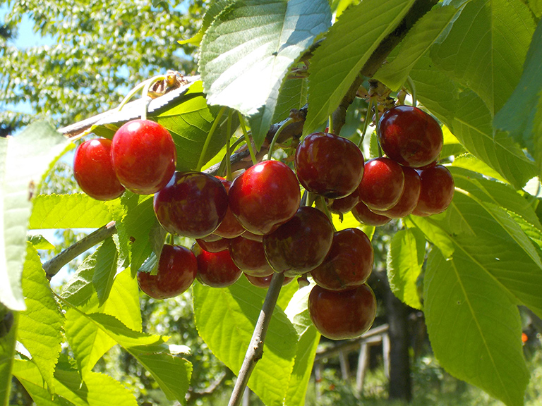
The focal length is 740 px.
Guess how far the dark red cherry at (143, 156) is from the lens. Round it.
24 cm
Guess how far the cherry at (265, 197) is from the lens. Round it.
24 cm
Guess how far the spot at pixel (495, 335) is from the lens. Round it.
35 cm
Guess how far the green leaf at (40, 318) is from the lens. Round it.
26 cm
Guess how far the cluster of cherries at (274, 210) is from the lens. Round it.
24 cm
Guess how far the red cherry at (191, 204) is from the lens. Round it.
24 cm
